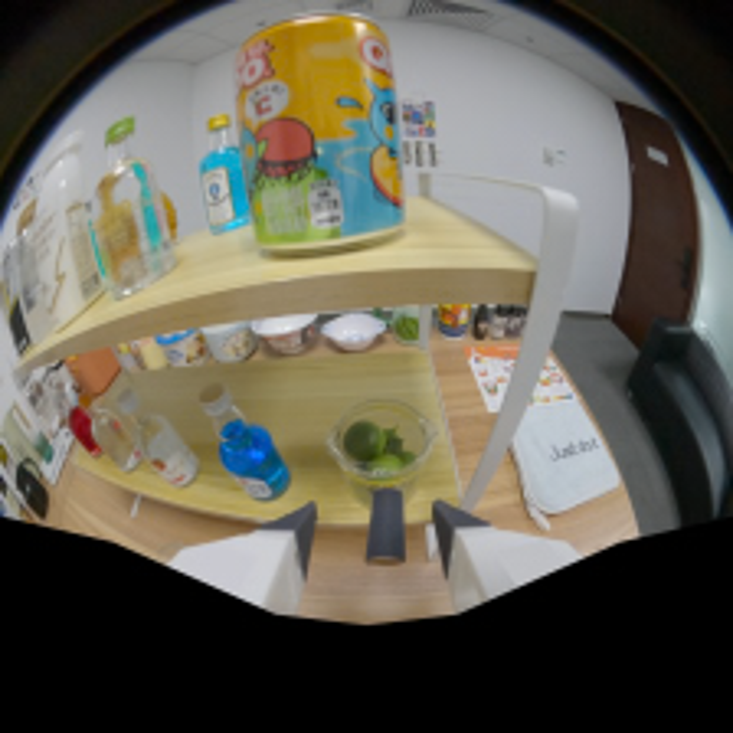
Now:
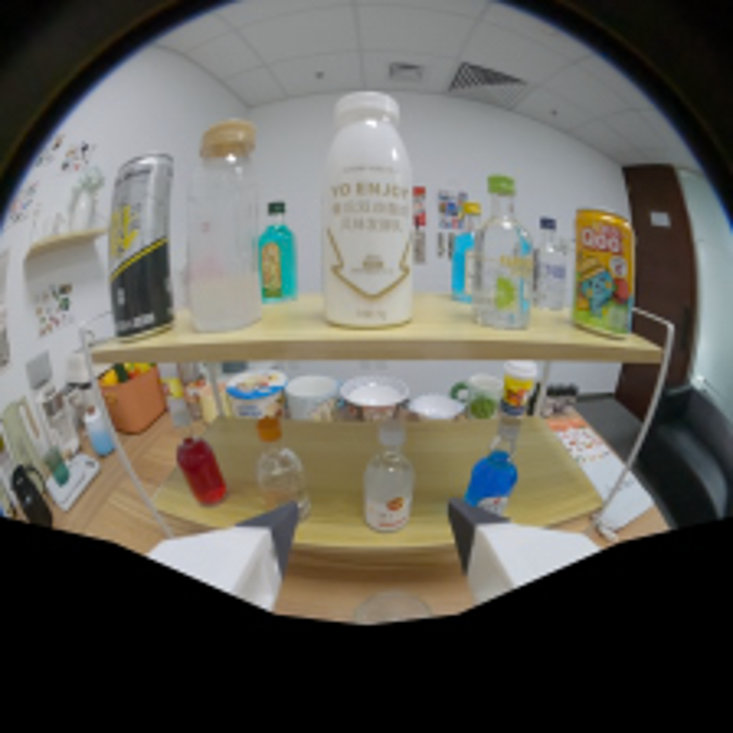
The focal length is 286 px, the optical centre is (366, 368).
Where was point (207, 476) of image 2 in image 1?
[85, 434]
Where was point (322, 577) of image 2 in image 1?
[206, 516]
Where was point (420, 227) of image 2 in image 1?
hidden
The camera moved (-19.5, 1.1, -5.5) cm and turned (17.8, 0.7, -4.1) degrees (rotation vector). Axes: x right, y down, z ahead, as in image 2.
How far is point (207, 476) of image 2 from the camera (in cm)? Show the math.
In image 1: (85, 434)
Lens distortion: too large to triangulate
Depth ~ 21.4 cm
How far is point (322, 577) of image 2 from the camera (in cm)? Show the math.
In image 1: (206, 516)
Lens distortion: too large to triangulate
Depth ~ 29.7 cm
